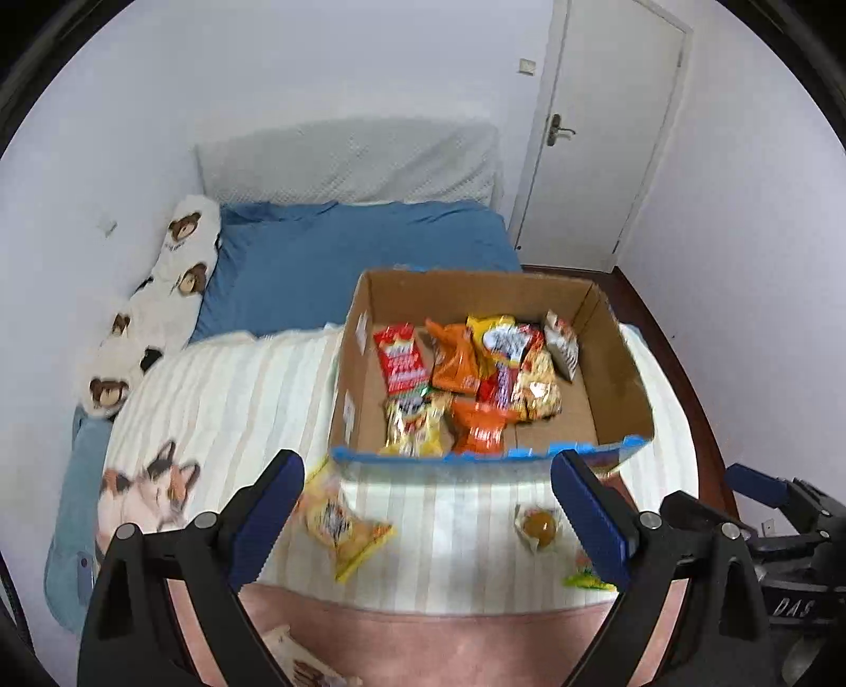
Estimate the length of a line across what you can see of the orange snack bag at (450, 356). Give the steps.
Real size ≈ 4.9 cm
Edges: (435, 358), (475, 354)
Apparent size = √((475 - 435)² + (358 - 354)²) = 40 px
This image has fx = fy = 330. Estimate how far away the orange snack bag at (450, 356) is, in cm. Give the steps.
Depth = focal length · real size / apparent size = 330 · 4.9 / 40 = 40.4 cm
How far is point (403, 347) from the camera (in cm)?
42.6
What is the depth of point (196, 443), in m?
0.310
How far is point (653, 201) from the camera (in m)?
1.597
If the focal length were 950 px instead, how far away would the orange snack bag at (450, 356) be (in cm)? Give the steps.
Depth = focal length · real size / apparent size = 950 · 4.9 / 40 = 116.4 cm
